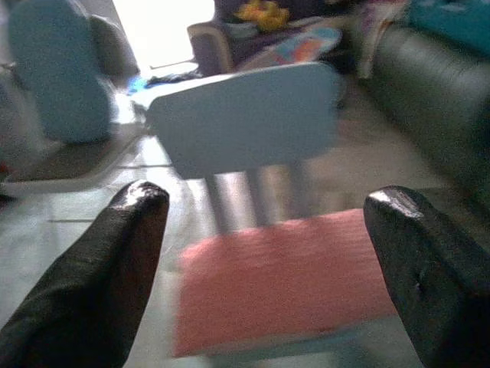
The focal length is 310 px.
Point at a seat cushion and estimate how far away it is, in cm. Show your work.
Position in the image: (295, 279)
Edge pixels: (263, 227), (286, 338)
Size in the image = sqrt((286 - 263)**2 + (338 - 227)**2) = 113 px
Real size ~ 20.5 cm
Distance from the camera = focal length * real size / size in the image = 310 * 20.5 / 113 = 56.2 cm
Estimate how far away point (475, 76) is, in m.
0.827
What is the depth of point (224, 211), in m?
0.654
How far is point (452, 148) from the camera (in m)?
0.939
